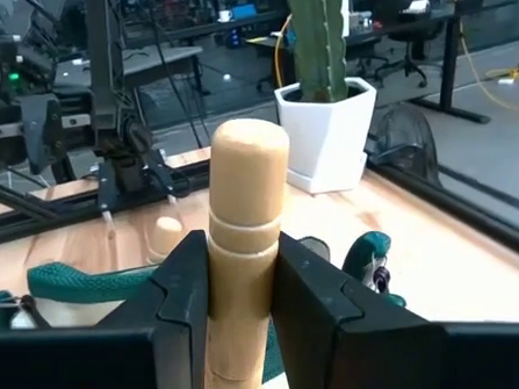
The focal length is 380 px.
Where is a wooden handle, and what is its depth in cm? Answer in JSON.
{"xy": [251, 141], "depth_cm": 7.8}
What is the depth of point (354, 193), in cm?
53.9
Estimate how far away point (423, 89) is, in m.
3.39
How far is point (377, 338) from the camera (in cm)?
4.8
